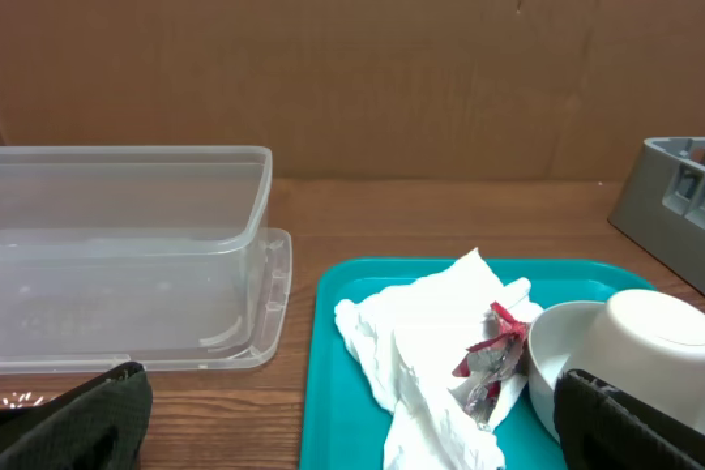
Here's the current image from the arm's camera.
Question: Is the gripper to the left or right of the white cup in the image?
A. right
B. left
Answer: B

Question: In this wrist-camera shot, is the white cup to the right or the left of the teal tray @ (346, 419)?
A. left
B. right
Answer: B

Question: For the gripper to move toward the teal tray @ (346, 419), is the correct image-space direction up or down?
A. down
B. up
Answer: A

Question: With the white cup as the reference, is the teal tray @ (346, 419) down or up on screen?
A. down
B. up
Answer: A

